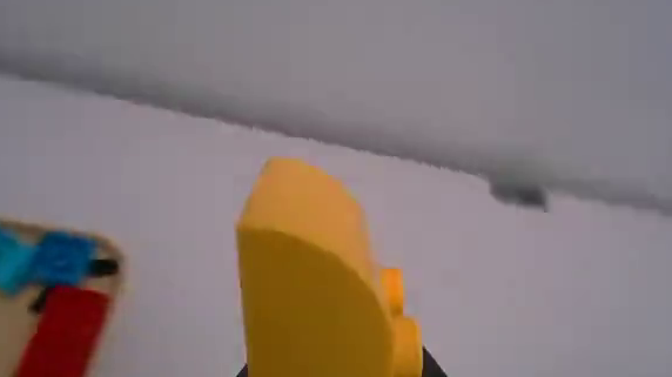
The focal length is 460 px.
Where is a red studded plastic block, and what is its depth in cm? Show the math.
Location: (54, 361)
Edge pixels: (35, 331), (91, 353)
Span in the image = √((91 - 35)² + (353 - 331)²) = 60 px
Real span ≈ 3.5 cm
Depth = focal length × real span / span in the image = 460 × 3.5 / 60 = 26.8 cm
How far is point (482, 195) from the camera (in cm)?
47.9
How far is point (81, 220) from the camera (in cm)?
35.7
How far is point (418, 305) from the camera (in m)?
0.383
